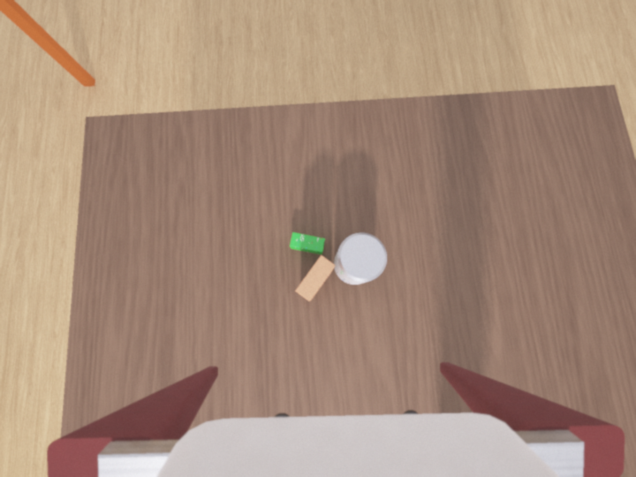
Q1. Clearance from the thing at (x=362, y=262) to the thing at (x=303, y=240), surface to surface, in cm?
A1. 2.4

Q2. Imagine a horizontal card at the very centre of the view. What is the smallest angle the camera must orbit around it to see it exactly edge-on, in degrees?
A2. 79

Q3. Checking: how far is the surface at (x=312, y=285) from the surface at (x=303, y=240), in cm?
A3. 12.9

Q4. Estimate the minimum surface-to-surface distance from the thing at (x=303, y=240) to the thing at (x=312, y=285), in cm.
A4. 1.8

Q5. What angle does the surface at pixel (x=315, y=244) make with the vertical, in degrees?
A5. 90

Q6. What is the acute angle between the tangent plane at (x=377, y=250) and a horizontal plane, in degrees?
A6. 1

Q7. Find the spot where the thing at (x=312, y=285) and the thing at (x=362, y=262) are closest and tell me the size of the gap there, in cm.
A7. 0.7

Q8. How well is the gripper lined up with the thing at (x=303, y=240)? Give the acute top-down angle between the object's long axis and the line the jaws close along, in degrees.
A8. 12

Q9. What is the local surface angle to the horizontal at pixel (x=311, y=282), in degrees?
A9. 0

